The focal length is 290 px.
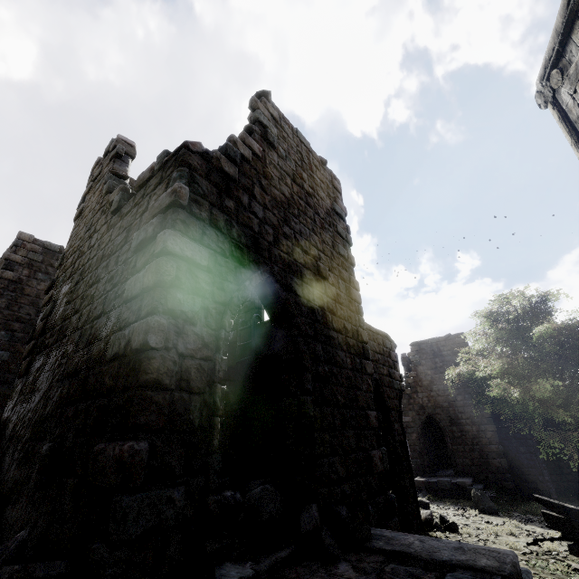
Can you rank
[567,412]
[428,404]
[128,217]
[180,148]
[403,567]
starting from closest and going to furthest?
[403,567]
[180,148]
[128,217]
[567,412]
[428,404]

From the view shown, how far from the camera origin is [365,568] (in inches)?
133

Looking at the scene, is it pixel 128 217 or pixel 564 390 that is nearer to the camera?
pixel 128 217

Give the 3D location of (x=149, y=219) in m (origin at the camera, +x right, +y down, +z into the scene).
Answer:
(-2.12, -1.06, 4.39)

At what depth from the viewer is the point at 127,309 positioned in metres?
3.92

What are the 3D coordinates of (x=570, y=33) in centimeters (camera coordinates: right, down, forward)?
(378, -344, 389)

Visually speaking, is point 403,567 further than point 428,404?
No

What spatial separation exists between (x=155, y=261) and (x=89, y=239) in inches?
170

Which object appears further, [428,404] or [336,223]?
[428,404]

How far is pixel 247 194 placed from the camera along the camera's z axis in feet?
18.4

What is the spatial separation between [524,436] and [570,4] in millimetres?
24567

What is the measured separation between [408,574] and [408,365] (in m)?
27.8

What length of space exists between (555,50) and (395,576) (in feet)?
23.4

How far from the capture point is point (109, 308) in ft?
14.3

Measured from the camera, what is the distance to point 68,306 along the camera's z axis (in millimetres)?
5895

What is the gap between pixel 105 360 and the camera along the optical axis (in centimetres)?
381

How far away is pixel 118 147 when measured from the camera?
26.7 ft

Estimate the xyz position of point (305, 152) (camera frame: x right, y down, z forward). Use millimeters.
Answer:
(483, -4183, 8836)

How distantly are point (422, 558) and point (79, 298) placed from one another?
6766 mm

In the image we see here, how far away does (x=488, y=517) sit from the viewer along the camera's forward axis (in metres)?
12.7

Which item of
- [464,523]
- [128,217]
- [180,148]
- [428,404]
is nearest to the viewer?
[180,148]

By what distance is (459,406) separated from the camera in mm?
21500

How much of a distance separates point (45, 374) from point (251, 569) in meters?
4.73
